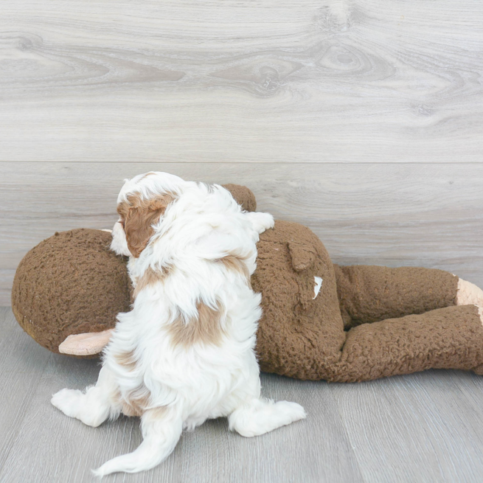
Input: Which one is less deep in the scene, the white puppy at pixel (182, 321) or point (434, 104)?
Output: white puppy at pixel (182, 321)
Input: Calculate the distance from the stuffed animal at pixel (292, 310) to the white puppy at pixel (182, 321). [m]
Output: 0.140
Input: In three-dimensional space, how far apart are point (369, 276) and point (201, 58)? [m]
Output: 0.301
Input: how far is it point (434, 104) to point (481, 136)
[m]
Output: 0.066
Input: I need to know: is the stuffed animal at pixel (292, 310) over 1 m from the camera?
Output: no
Input: Point (481, 136): less than 0.5 m from camera?
Output: no
Input: From the camera, how far is point (201, 58)? [m]
Output: 0.834
